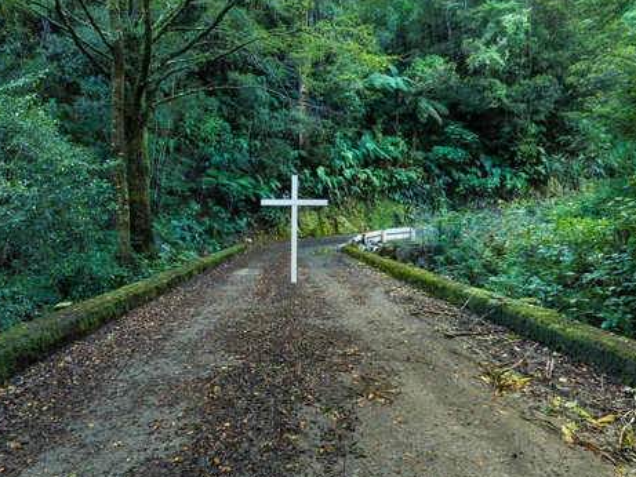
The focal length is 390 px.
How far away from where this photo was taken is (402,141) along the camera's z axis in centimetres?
2158

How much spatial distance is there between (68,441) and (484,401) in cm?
237

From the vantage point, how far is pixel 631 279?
4009 millimetres

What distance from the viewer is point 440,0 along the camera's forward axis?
20953mm

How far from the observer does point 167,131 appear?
37.5 ft

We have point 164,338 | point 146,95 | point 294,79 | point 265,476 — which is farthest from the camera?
point 294,79

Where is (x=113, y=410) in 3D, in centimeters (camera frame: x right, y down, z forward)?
(-125, 105, 228)

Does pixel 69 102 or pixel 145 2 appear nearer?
pixel 145 2

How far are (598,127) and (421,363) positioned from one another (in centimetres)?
883

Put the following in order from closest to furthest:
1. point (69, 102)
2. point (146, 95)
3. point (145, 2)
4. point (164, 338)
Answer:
point (164, 338)
point (145, 2)
point (146, 95)
point (69, 102)

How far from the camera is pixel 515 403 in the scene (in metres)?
2.45

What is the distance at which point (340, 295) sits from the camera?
5616mm

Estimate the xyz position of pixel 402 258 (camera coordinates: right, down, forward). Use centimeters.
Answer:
(204, 50, 981)

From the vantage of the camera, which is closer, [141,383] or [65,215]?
[141,383]

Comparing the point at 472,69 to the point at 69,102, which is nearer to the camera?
the point at 69,102

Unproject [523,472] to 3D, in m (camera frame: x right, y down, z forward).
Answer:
(0.90, 1.03, 1.79)

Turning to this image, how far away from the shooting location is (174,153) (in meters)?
12.6

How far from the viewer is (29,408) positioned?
230 cm

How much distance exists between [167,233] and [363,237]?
241 inches

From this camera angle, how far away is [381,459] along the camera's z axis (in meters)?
1.83

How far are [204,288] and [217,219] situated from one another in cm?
797

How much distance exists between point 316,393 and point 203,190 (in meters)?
12.8

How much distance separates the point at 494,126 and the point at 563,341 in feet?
75.2
